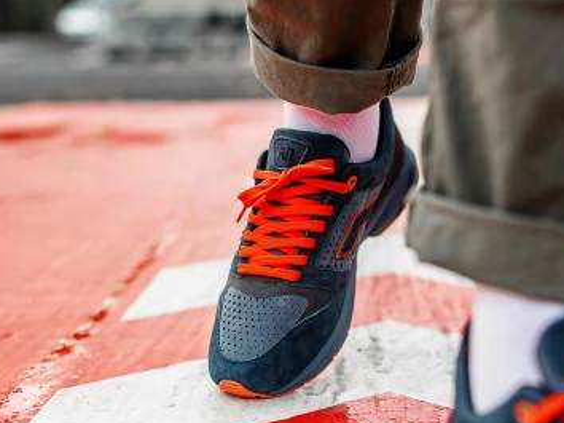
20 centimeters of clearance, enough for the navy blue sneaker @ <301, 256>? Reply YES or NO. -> YES
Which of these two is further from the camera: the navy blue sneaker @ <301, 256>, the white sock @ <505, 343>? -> The navy blue sneaker
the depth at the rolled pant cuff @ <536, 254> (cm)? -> Around 69.9 centimeters
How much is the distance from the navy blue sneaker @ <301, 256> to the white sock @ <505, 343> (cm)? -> Around 27.1 centimeters
